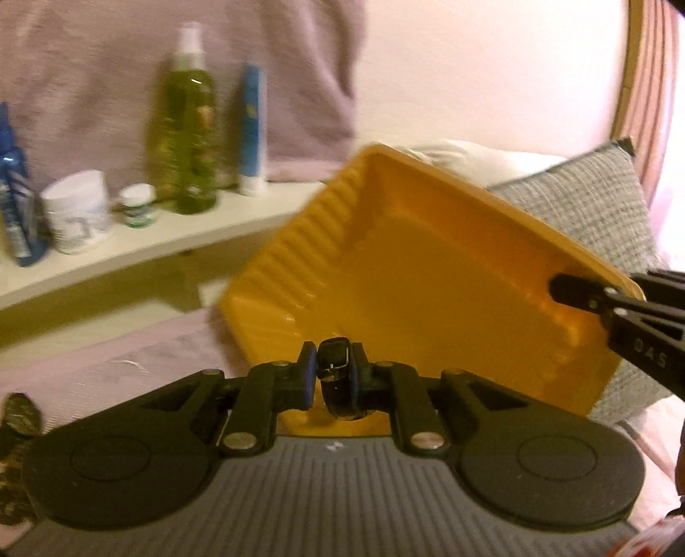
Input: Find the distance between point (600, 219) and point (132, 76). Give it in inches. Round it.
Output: 21in
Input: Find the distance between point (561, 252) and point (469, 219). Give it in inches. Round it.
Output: 3in
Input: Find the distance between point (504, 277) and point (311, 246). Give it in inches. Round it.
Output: 7in
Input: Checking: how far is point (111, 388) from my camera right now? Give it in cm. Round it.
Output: 21cm
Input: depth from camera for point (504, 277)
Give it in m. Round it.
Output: 0.23m
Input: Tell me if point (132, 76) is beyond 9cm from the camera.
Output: yes
